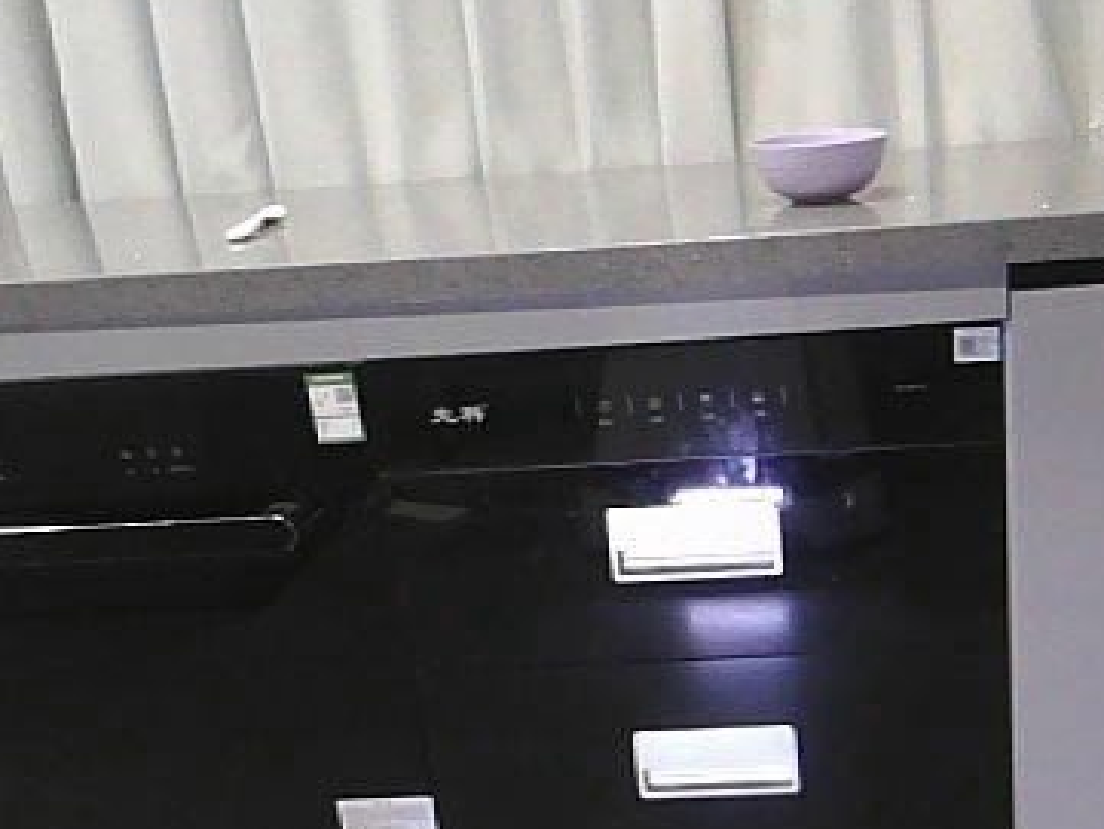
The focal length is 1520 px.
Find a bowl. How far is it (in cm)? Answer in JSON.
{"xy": [815, 166], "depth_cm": 139.1}
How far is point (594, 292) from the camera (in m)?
1.313
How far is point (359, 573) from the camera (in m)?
1.444
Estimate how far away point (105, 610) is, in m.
1.467
